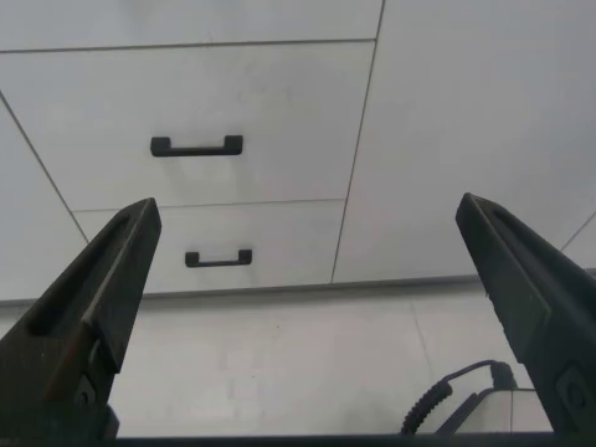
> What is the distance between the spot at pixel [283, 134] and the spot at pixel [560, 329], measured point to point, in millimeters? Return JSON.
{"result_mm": 421}
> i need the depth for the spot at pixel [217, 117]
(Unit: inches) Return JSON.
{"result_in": 17.8}
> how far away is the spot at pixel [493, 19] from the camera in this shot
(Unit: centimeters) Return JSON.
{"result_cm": 40.2}
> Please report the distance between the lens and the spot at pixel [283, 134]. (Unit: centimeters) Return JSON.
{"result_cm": 48.0}
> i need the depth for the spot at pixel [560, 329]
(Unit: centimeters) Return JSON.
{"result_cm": 8.4}
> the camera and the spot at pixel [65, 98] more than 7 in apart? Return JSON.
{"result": true}
